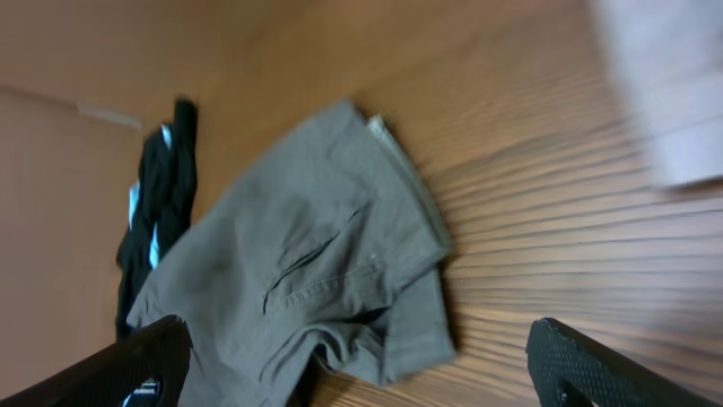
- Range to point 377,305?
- 29.3 cm
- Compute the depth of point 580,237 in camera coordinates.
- 22.4 cm
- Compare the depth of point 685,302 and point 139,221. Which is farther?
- point 139,221
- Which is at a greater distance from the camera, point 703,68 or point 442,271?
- point 442,271
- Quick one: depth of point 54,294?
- 83.1 cm
